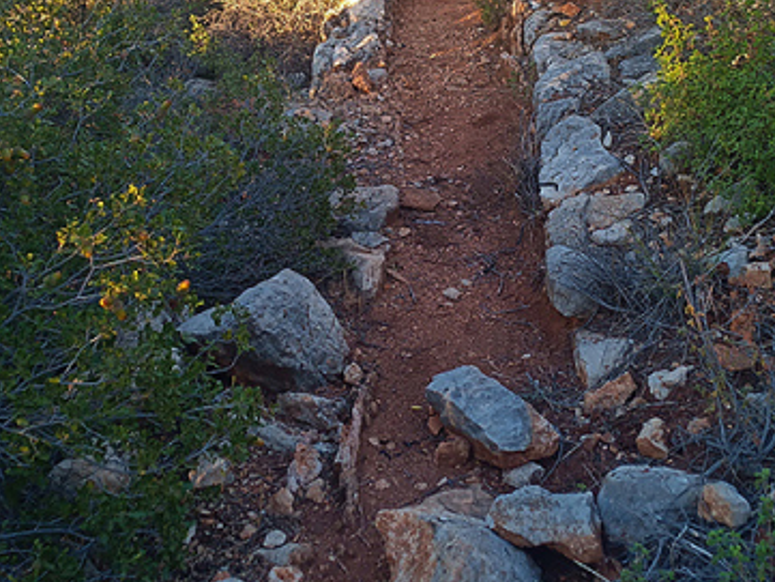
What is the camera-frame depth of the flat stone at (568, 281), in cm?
460.9
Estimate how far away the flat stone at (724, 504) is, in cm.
299.2
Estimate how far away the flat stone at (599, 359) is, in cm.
408.2
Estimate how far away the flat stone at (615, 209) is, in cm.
506.2
